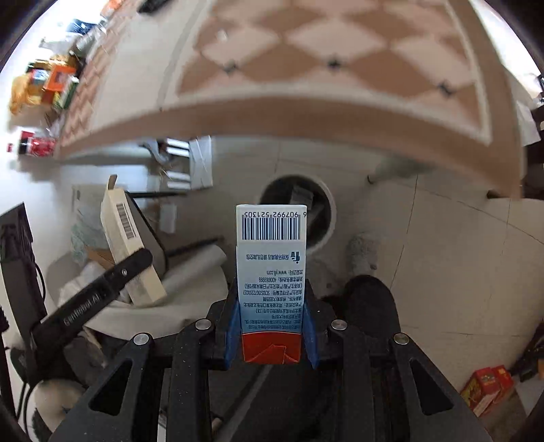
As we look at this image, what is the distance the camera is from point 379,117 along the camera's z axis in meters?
0.106

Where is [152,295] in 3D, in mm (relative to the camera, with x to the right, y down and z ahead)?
(-122, 67, 185)

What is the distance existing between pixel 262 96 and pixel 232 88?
0.098 ft

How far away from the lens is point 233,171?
95.6 cm

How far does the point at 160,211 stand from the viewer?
110.7cm

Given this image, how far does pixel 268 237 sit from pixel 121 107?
0.926ft

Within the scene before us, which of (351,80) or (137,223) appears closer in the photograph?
(351,80)

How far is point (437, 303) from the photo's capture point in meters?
0.680

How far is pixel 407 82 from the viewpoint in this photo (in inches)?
3.67

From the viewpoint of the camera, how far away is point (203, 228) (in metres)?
1.058

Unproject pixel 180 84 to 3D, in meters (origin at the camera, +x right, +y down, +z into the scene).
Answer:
(-0.088, -0.142, 0.156)

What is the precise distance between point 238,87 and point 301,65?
0.170ft

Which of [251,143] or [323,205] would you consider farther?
[251,143]

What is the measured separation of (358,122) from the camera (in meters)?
0.112

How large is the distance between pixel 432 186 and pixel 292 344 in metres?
0.871

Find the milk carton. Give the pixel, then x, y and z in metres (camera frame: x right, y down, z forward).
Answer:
(271, 272), at (0.000, 0.020, 0.098)

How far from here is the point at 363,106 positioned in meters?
0.109

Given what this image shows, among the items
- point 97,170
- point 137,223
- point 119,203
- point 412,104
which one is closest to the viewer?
point 412,104
